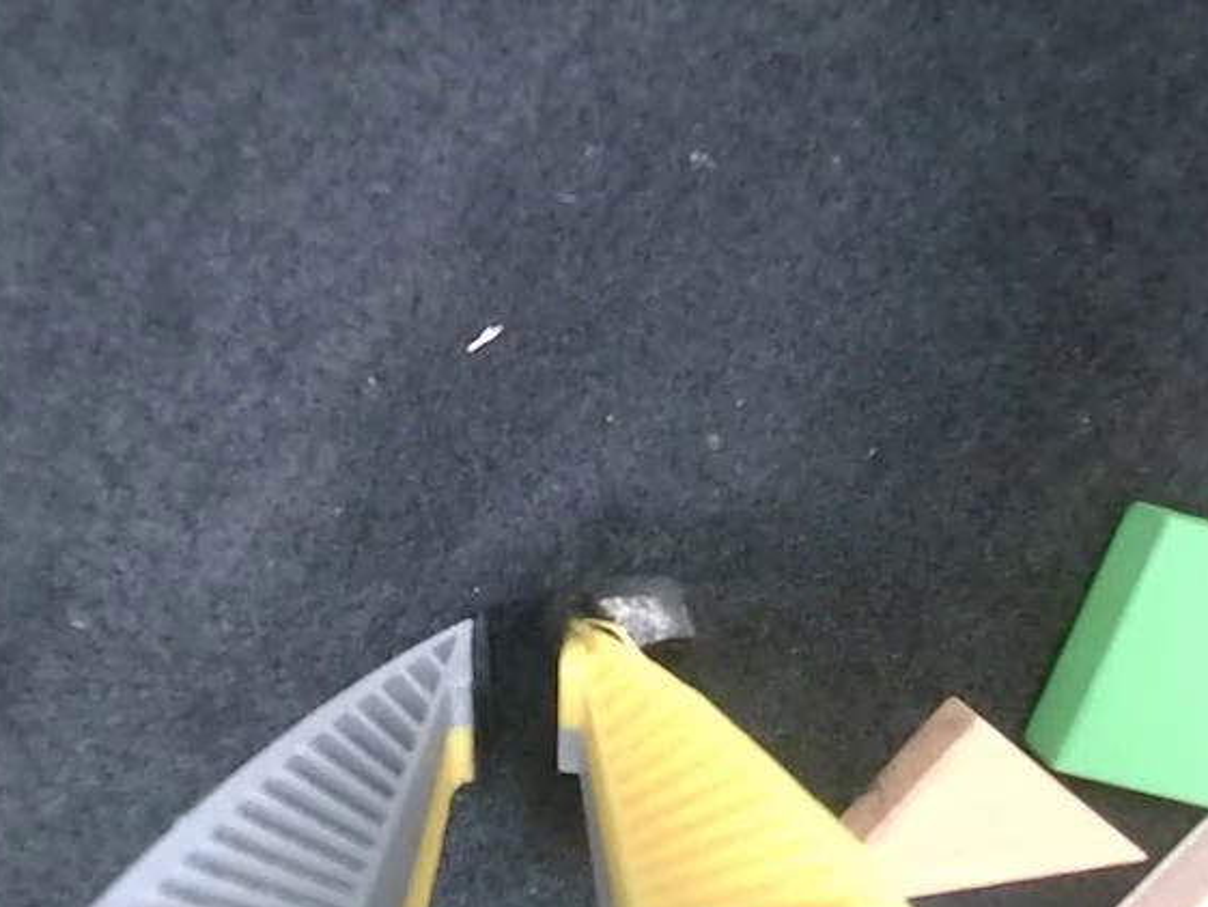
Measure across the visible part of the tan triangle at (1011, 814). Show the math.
Physical size ~ 2.1 cm
Opposite edges: (946, 892), (1047, 772)
Apparent size = sqrt((1047 - 946)**2 + (892 - 772)**2) = 157 px
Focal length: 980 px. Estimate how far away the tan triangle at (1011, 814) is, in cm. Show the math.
Distance = focal length * physical size / apparent size = 980 * 2.1 / 157 = 13.1 cm
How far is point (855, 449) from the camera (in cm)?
12.1
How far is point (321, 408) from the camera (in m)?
0.116
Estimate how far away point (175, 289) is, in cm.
11.2
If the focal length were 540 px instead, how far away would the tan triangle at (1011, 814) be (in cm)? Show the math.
Distance = focal length * physical size / apparent size = 540 * 2.1 / 157 = 7.2 cm
